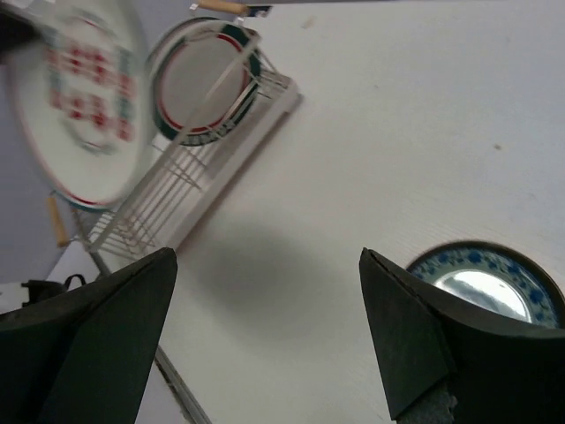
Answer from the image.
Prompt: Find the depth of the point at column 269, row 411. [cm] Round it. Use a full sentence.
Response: The distance between the lens and the point at column 269, row 411 is 42 centimeters.

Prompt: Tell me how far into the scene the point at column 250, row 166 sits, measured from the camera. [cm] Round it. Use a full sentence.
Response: The camera is separated from the point at column 250, row 166 by 61 centimeters.

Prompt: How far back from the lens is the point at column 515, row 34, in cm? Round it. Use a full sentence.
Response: The distance from the camera to the point at column 515, row 34 is 44 centimeters.

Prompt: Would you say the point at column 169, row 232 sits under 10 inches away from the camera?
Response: no

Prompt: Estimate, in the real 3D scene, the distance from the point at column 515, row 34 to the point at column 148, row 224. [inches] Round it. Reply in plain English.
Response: Straight-line distance, the point at column 515, row 34 to the point at column 148, row 224: 26 inches.

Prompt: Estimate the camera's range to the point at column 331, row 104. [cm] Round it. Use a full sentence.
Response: The camera is separated from the point at column 331, row 104 by 57 centimeters.

